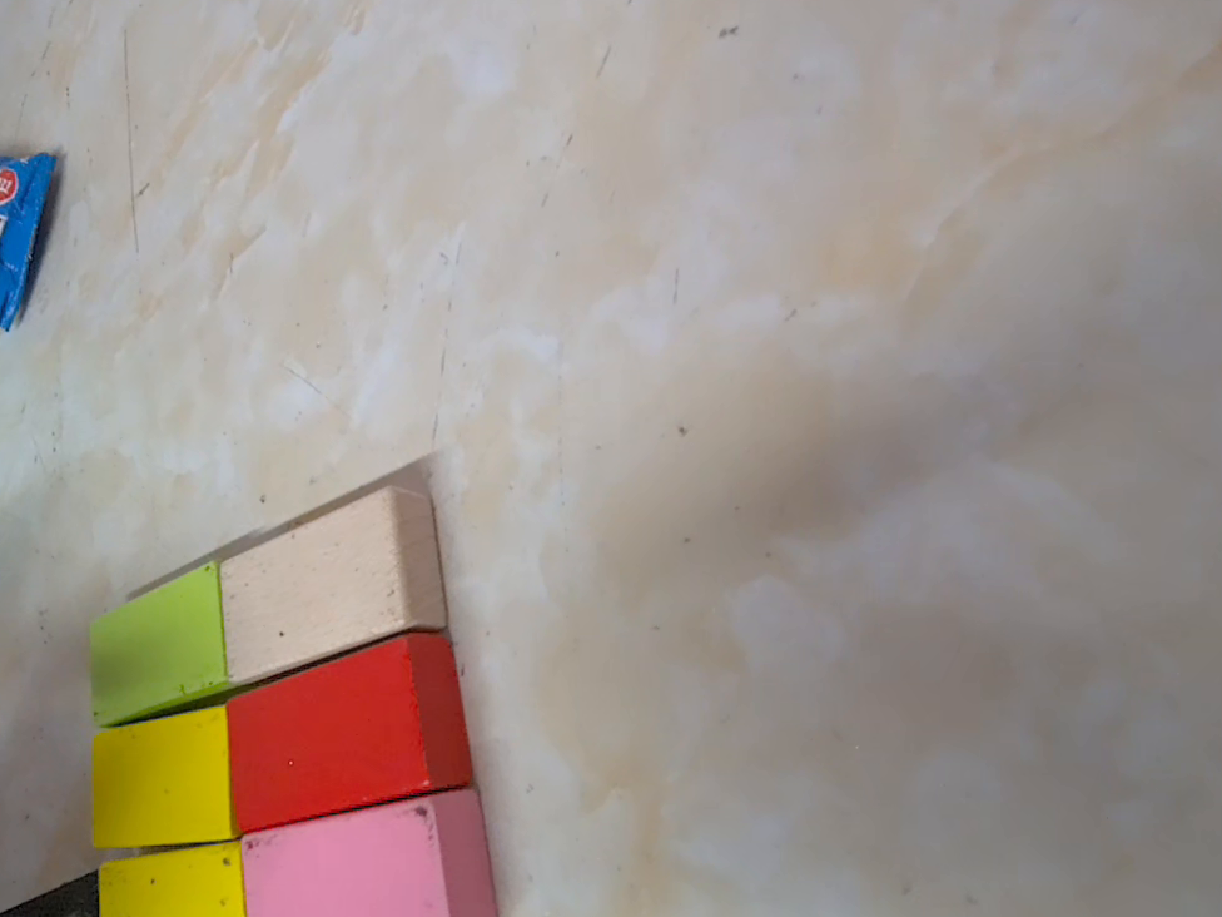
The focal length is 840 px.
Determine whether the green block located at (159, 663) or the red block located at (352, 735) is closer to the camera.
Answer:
The red block is closest.
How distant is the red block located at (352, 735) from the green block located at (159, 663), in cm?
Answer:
Estimated: 7.6 centimeters.
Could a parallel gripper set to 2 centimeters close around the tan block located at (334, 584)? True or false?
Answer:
false
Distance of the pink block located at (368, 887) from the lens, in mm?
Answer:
176 millimeters or so.
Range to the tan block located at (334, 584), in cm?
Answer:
Around 19.4 centimeters.
